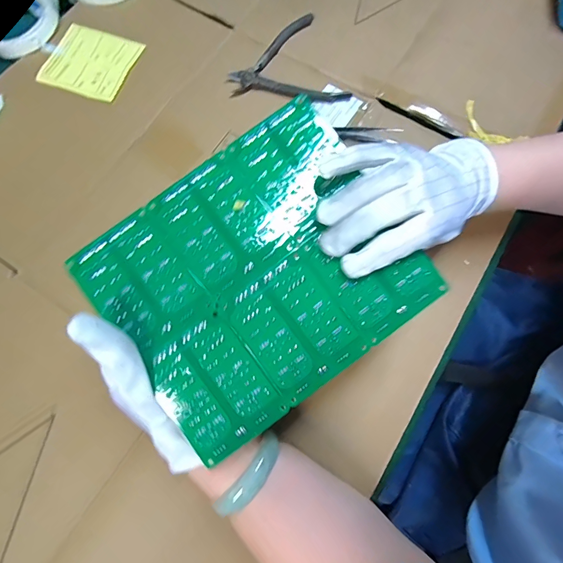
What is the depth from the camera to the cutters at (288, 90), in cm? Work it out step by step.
Edges: (231, 95), (352, 94)
Actual span parallel to the image plane ≈ 14.9 cm
Span in the image = √((352 - 231)² + (95 - 94)²) = 121 px
Focal length ≈ 370 px
Depth = focal length × actual span / span in the image = 370 × 14.9 / 121 = 45.6 cm
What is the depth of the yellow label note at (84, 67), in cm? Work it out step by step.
Edges: (35, 80), (145, 46)
Actual span parallel to the image plane ≈ 14.5 cm
Span in the image = √((145 - 35)² + (80 - 46)²) = 115 px
Depth = focal length × actual span / span in the image = 370 × 14.5 / 115 = 46.7 cm
